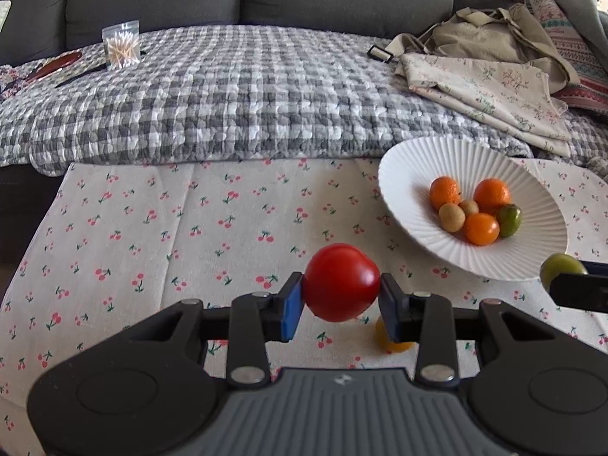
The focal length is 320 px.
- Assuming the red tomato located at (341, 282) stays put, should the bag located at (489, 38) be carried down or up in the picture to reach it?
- down
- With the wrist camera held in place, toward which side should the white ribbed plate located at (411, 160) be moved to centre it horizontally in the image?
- left
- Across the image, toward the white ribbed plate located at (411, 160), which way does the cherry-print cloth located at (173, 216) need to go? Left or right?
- right
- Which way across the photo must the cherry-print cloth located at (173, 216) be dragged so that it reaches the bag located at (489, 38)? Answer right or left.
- right
